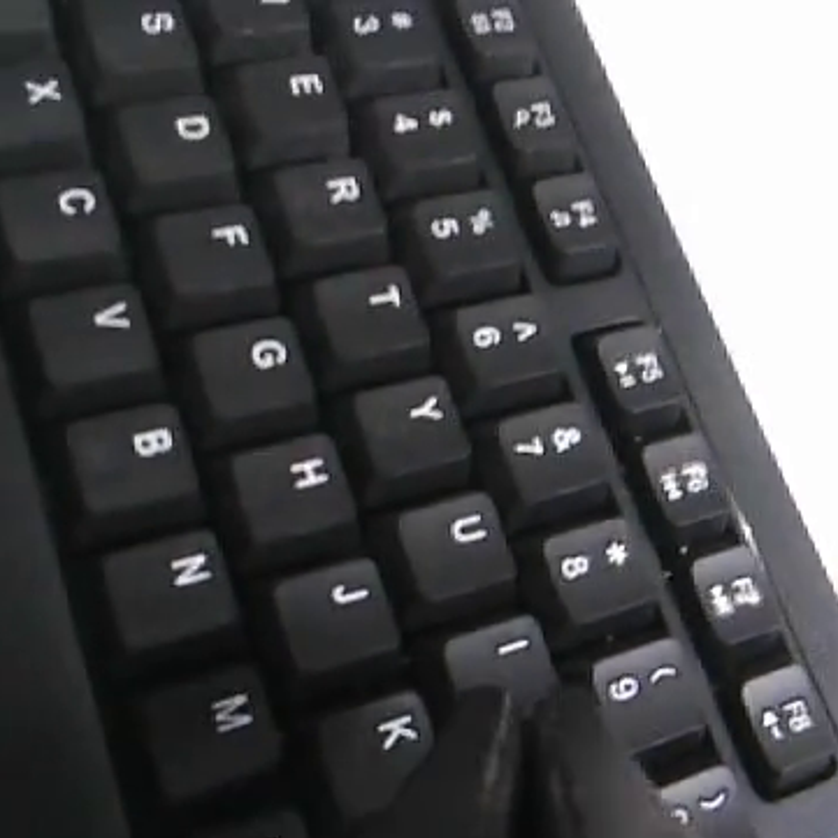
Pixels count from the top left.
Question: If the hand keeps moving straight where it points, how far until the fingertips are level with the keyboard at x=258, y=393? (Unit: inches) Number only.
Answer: 2.3

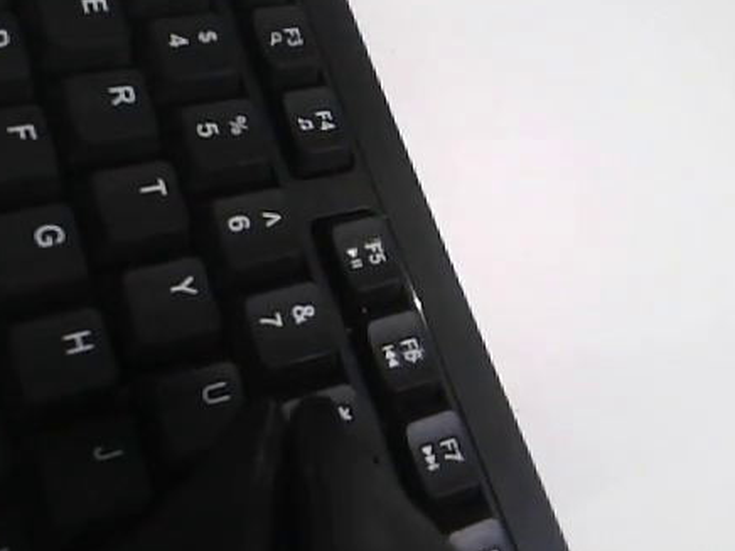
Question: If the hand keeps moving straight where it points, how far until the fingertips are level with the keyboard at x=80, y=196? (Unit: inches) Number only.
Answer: 1.5

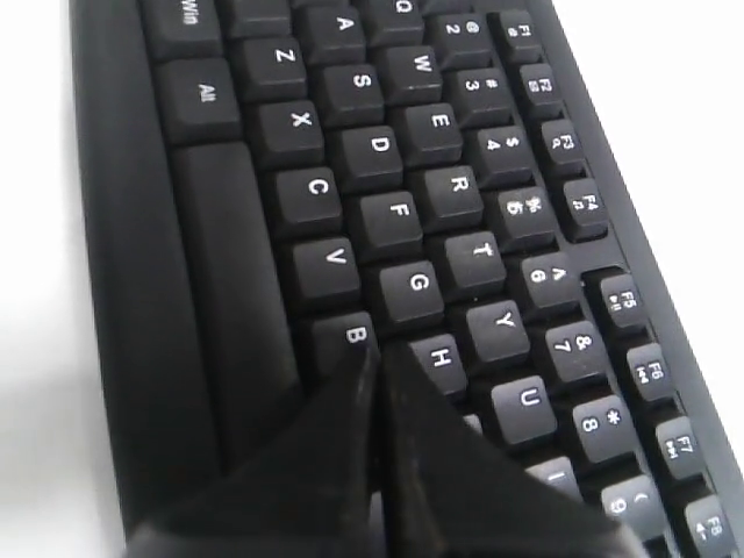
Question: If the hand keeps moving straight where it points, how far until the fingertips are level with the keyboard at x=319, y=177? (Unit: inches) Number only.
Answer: 1.6

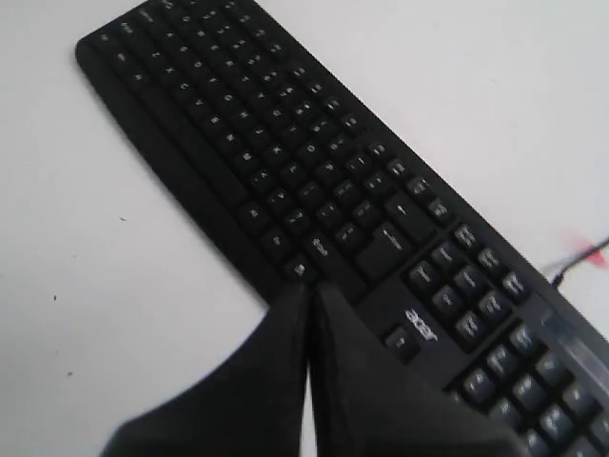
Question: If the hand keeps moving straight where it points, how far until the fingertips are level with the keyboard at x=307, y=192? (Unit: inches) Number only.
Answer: 7.8

